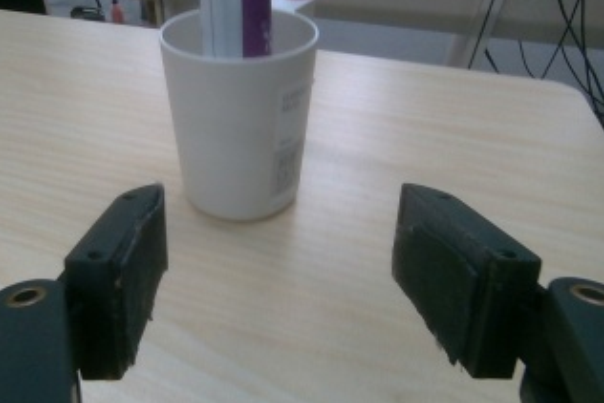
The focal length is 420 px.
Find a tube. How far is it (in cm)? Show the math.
Location: (234, 6)
Endpoints: (201, 6), (270, 6)
Apparent size = 270 − 201 = 69 px
Actual size ≈ 2.9 cm
Depth = focal length × actual size / apparent size = 420 × 2.9 / 69 = 17.7 cm
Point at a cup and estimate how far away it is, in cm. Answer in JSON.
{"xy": [239, 115], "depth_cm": 18.8}
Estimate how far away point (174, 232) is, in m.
0.231
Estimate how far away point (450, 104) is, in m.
0.347
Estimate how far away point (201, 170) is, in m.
0.217
